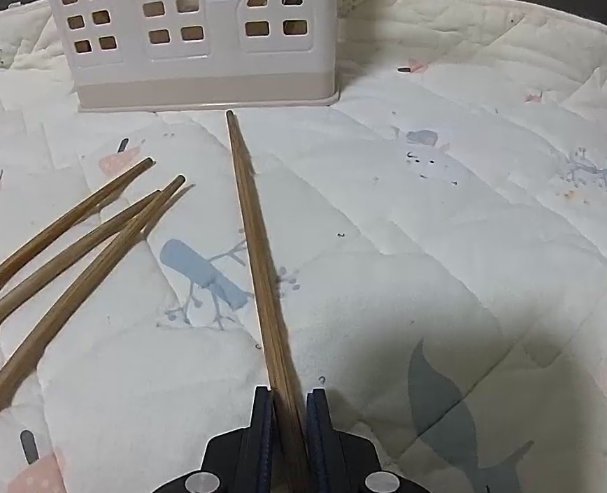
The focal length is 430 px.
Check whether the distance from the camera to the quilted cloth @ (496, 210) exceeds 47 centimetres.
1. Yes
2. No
2.

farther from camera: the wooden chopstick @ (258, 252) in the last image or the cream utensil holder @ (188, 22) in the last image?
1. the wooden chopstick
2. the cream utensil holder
2.

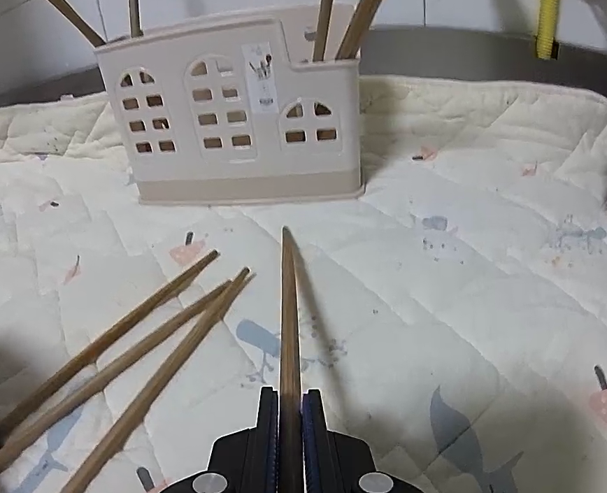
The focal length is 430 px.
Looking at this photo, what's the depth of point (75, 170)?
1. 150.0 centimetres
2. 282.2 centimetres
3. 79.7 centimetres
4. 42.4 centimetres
4.

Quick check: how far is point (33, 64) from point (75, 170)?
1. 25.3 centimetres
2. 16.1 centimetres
2.

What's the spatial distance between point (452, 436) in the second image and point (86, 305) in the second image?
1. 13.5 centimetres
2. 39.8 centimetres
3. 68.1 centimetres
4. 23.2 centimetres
4.

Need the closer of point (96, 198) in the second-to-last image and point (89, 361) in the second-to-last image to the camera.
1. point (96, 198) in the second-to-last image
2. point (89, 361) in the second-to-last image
2.

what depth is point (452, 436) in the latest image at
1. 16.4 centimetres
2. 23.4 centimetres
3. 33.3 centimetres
1.

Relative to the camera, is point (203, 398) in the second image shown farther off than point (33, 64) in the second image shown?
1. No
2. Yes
1.

